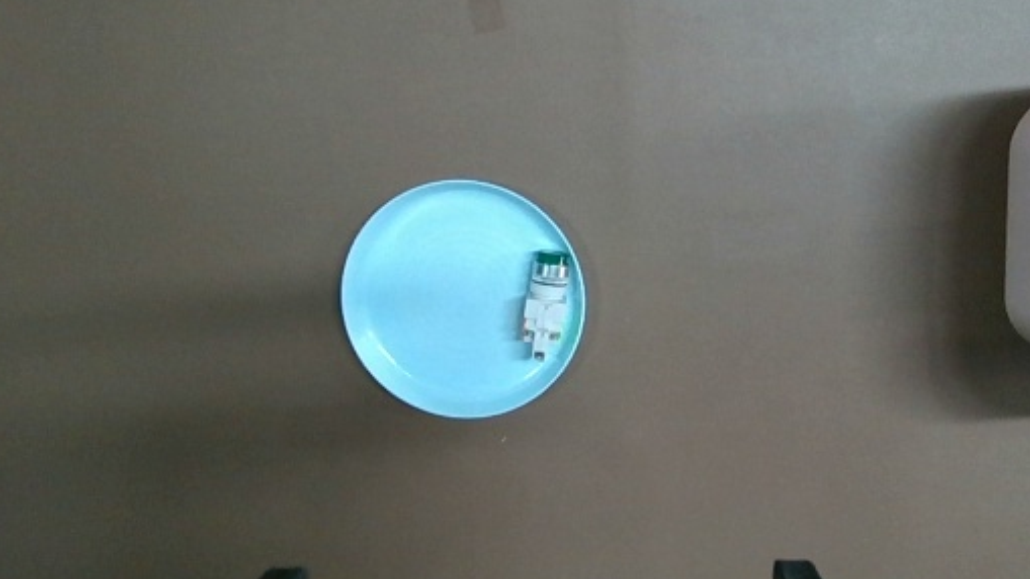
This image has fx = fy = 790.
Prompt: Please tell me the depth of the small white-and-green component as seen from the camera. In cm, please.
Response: The range from the camera to the small white-and-green component is 57.7cm.

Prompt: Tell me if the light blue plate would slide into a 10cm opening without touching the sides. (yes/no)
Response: No

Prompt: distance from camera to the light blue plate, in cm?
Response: The light blue plate sits 60.8cm from the camera.

